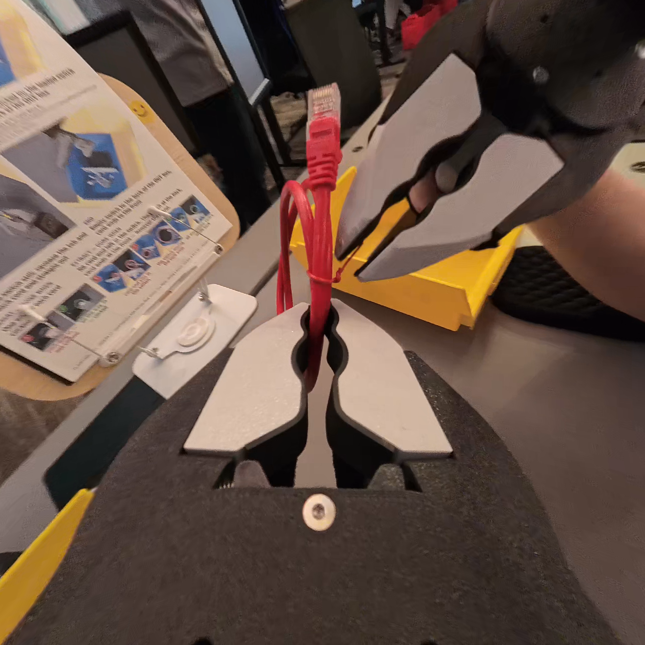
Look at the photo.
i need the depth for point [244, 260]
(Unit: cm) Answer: 60.9 centimetres
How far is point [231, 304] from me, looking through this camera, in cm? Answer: 52.5 centimetres
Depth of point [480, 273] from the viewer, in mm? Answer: 404 millimetres
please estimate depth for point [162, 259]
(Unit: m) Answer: 0.357 metres
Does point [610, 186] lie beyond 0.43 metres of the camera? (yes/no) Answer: no
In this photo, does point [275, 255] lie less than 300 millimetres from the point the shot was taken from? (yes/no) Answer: no
